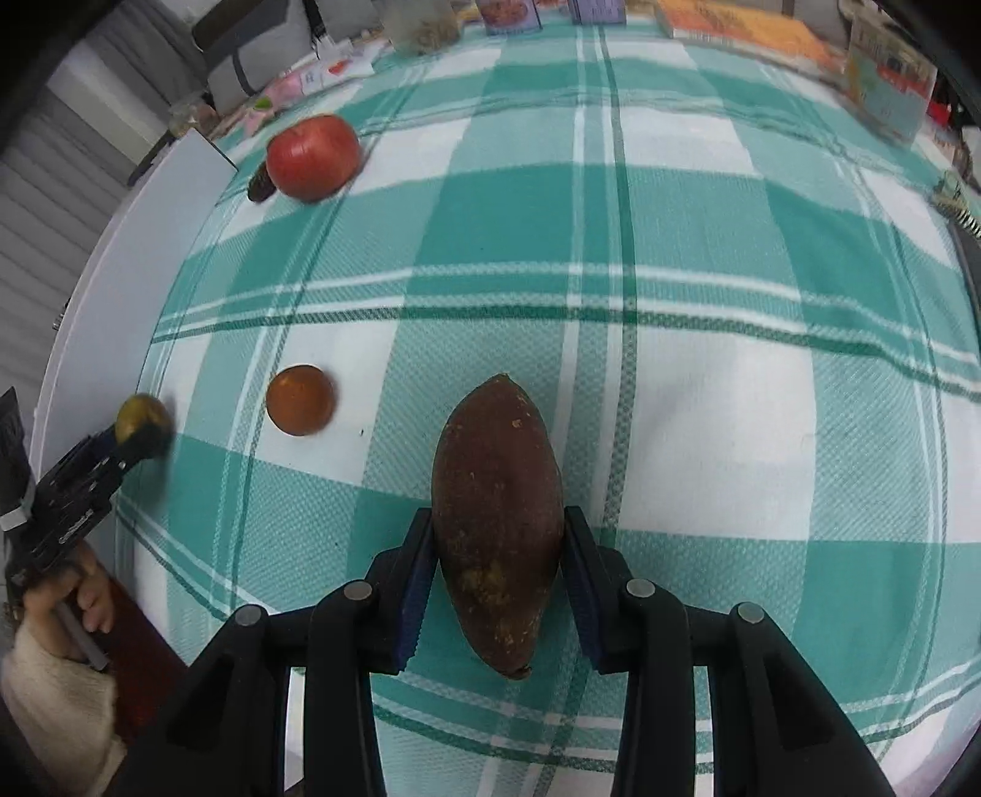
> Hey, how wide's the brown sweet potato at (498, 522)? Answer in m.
The real-world width of the brown sweet potato at (498, 522) is close to 0.036 metres.
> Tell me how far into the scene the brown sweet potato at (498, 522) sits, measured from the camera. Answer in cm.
From the viewpoint of this photo, the brown sweet potato at (498, 522) is 9.4 centimetres away.
